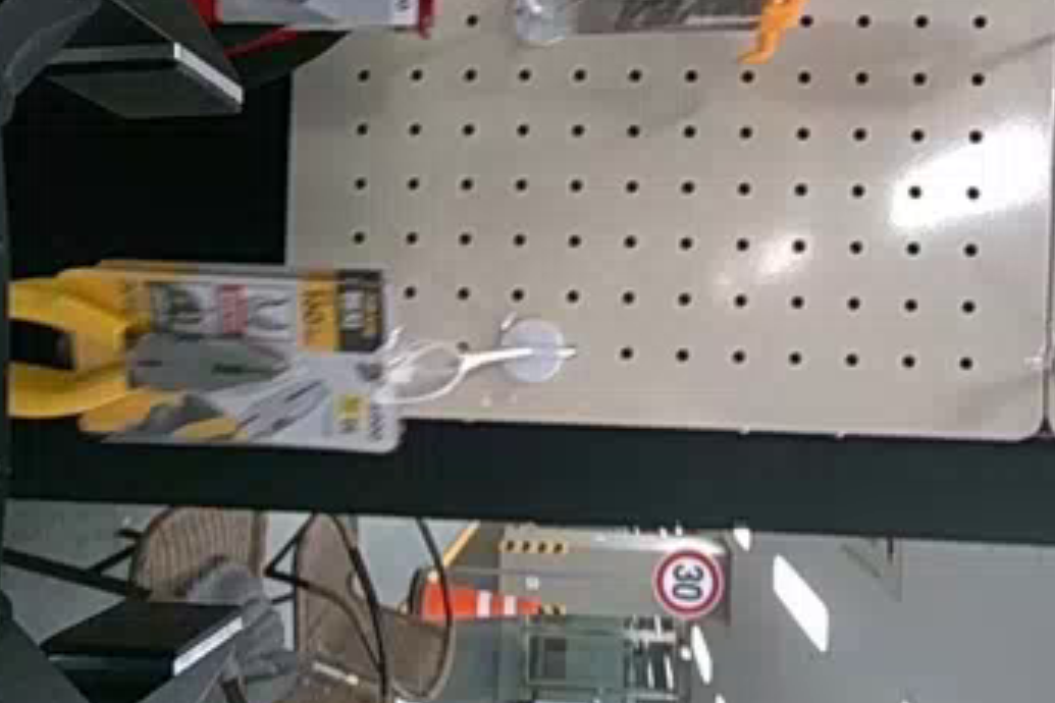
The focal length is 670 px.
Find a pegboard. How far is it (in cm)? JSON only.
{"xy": [766, 227], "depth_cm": 34.5}
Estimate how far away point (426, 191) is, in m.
0.356
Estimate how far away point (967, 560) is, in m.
2.963
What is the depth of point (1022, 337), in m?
0.337
